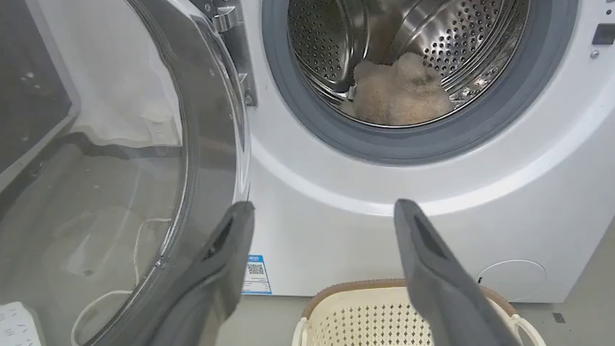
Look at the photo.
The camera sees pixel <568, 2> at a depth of 347 mm.
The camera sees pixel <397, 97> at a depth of 606 mm.
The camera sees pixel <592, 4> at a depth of 347 mm.
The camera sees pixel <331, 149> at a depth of 489 mm.
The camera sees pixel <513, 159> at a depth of 455 mm.
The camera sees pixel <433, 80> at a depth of 554 mm.
